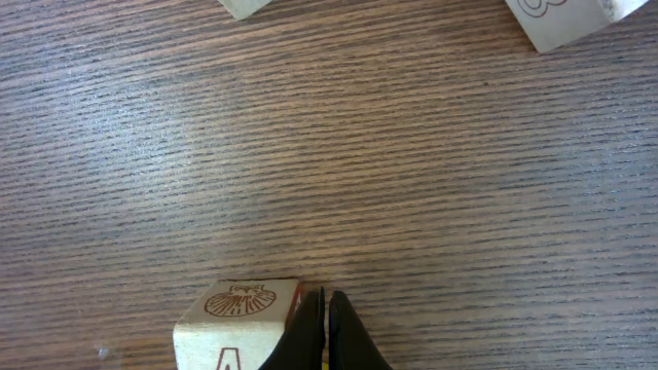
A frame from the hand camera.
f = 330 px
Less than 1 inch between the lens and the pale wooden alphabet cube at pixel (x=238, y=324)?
No
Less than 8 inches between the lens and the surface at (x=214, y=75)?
Yes
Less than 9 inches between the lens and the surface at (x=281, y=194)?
Yes
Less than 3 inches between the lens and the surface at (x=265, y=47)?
No
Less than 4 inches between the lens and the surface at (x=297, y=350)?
Yes
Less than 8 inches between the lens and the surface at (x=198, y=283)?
Yes
